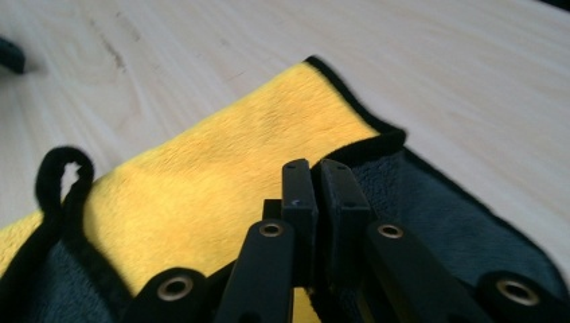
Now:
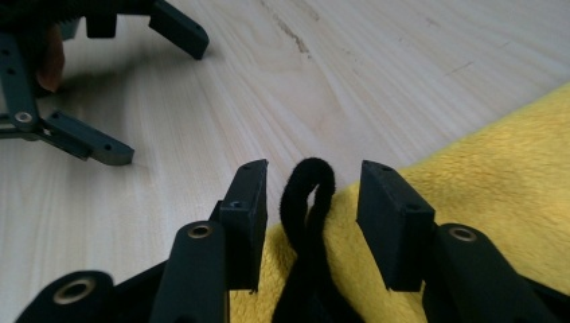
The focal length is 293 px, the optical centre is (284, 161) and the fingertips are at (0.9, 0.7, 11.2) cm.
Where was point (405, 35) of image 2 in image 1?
[203, 53]
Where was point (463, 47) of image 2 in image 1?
[240, 61]
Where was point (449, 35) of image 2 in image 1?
[234, 52]
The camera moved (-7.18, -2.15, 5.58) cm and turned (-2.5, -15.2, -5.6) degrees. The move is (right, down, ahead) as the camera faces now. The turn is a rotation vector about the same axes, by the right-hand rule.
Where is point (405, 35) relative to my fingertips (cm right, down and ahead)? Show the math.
In image 1: (203, 53)
Lens distortion: small
Corrected for the turn = (203, 53) rotated by (2.5, 15.2, 5.6) degrees = (293, 38)
Shift in x = 293 − 405 = -112 px
Pixels from centre = 293 − 284 = 9 px
Depth = (focal length × move right − pixels from centre × move ahead) ÷ shift = (293 × (-7.18) − 9 × 5.58) ÷ (-112) = (-2103.74 − 50.22) ÷ (-112) = -2153.96 ÷ (-112) = 19.2 cm
Right of the camera = (x − centre x) × depth ÷ focal length = (405 − 284) × 19.2 ÷ 293 = 7.9 cm
Down from the camera = (y − centre y) × depth ÷ focal length = (35 − 161) × 19.2 ÷ 293 = -8.3 cm
From the fingertips = (right, down, depth) − fingertips = (7.9, -8.3, 19.2) − (0.9, 0.7, 11.2) = (7.0, -9.0, 8.0) cm
Between the fingers? no
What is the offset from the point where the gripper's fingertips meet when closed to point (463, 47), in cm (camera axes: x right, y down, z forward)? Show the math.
In image 1: (240, 61)
Lens distortion: small
Corrected for the turn = (240, 61) rotated by (2.5, 15.2, 5.6) degrees = (329, 46)
Shift in x = 329 − 463 = -134 px
Pixels from centre = 329 − 284 = 45 px
Depth = (focal length × move right − pixels from centre × move ahead) ÷ shift = (293 × (-7.18) − 45 × 5.58) ÷ (-134) = (-2103.74 − 251.1) ÷ (-134) = -2354.84 ÷ (-134) = 17.6 cm
Right of the camera = (x − centre x) × depth ÷ focal length = (463 − 284) × 17.6 ÷ 293 = 10.8 cm
Down from the camera = (y − centre y) × depth ÷ focal length = (47 − 161) × 17.6 ÷ 293 = -6.8 cm
From the fingertips = (right, down, depth) − fingertips = (10.8, -6.8, 17.6) − (0.9, 0.7, 11.2) = (9.9, -7.5, 6.4) cm
Between the fingers? no
